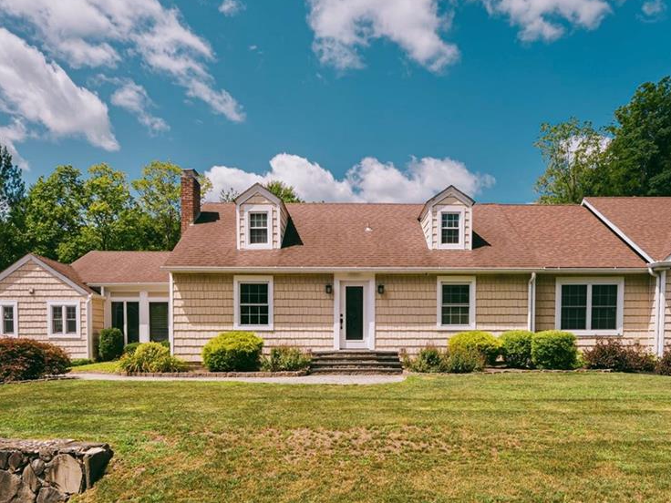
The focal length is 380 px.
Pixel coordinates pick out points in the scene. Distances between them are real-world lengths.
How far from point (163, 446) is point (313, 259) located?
8.30m

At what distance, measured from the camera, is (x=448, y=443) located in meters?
5.76

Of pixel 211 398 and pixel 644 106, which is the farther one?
pixel 644 106

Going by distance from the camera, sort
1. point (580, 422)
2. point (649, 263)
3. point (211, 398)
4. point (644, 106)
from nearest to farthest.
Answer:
point (580, 422)
point (211, 398)
point (649, 263)
point (644, 106)

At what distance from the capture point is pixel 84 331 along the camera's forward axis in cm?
1735

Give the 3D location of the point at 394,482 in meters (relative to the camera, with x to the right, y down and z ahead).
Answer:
(0.78, 2.97, 4.76)

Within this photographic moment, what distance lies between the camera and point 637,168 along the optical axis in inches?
904

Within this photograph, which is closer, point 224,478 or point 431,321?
point 224,478

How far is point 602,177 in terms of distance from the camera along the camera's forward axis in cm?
2521

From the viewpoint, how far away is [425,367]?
38.7 feet

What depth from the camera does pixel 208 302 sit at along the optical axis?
13870 mm

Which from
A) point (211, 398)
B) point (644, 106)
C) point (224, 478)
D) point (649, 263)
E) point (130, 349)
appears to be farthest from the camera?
point (644, 106)

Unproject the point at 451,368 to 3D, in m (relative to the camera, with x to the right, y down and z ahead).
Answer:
(3.71, 3.68, 11.49)

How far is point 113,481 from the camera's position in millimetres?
5453

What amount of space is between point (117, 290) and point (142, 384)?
9.51 m

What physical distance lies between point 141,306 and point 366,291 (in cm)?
1108

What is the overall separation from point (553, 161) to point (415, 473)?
99.5 feet

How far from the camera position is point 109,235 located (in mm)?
34234

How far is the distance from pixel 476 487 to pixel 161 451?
183 inches

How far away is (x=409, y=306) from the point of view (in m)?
13.2

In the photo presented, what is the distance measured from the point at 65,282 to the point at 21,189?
25.9m

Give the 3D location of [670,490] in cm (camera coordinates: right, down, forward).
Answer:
(410, 293, 414)
